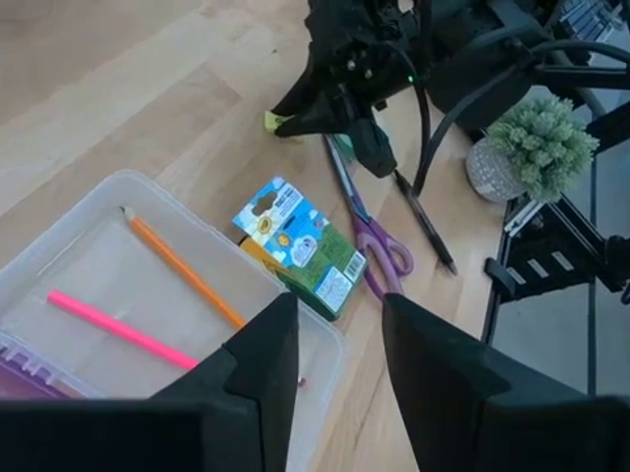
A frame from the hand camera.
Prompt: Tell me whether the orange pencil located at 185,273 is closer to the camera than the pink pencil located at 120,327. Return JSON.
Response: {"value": false}

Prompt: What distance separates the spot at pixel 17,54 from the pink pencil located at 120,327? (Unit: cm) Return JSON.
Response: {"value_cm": 21.6}

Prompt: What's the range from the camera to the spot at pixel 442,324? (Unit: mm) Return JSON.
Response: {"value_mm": 87}

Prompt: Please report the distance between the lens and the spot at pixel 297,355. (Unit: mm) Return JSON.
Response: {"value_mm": 97}

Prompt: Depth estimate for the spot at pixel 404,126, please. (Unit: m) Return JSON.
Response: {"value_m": 0.562}

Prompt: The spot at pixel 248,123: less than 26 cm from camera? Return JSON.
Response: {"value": false}

